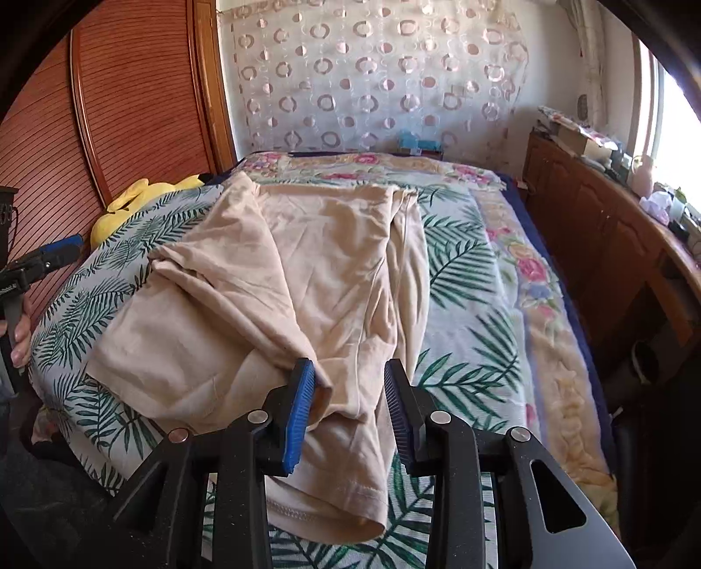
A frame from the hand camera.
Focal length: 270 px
Tell me: the beige garment at 307,272 or the spot at pixel 575,350, which is nearer the camera? Answer in JSON. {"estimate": "beige garment at 307,272"}
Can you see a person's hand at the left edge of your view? Yes, holding a device.
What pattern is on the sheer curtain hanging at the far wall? Circles and rings
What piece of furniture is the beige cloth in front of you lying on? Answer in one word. Bed
